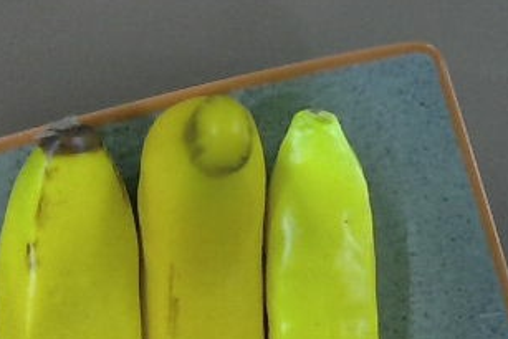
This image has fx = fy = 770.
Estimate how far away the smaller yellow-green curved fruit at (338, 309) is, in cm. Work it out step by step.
True span ≈ 3.3 cm
Edge pixels: (268, 313), (376, 307)
Apparent span = √((376 − 268)² + (313 − 307)²) = 108 px
Depth = focal length × true span ÷ apparent span = 770 × 3.3 ÷ 108 = 23.5 cm
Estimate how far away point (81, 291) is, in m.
0.21
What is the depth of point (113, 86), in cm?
29.2
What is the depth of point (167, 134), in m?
0.22
